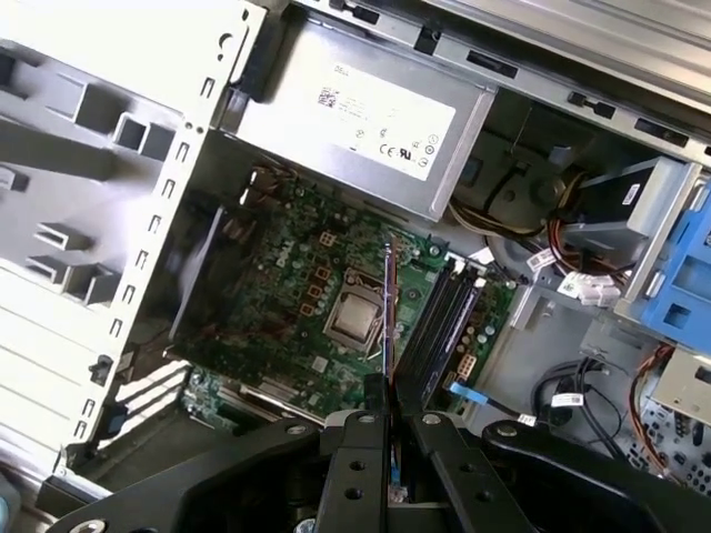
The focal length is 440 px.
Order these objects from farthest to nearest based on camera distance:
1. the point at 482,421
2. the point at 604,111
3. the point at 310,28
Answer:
the point at 482,421, the point at 310,28, the point at 604,111

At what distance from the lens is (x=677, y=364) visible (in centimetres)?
23.3

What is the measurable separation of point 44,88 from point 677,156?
1.734ft

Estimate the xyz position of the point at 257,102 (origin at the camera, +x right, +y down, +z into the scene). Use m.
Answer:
(-0.057, -0.097, 0.252)

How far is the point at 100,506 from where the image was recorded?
80 mm

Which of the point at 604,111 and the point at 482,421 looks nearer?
the point at 604,111

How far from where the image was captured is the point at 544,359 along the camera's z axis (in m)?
0.398

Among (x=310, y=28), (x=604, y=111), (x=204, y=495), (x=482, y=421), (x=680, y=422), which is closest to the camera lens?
(x=204, y=495)

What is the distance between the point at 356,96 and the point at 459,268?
17.9cm

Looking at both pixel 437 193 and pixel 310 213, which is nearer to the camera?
pixel 437 193

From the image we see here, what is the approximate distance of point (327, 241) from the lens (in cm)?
38.9

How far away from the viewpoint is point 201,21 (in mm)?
411

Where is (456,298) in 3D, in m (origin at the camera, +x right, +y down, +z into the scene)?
(0.086, 0.023, 0.379)

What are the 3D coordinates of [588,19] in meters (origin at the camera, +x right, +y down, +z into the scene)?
(0.197, -0.213, 0.368)

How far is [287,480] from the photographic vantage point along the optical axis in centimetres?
10.3

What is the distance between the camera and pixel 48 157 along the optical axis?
358mm

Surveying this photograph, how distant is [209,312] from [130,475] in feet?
0.455

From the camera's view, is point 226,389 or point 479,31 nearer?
point 479,31

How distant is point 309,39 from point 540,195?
9.47 inches

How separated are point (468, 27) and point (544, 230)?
0.634 ft

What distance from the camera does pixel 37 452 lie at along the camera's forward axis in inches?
18.27

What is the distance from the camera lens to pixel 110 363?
0.855 ft

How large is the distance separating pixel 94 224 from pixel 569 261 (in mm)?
442
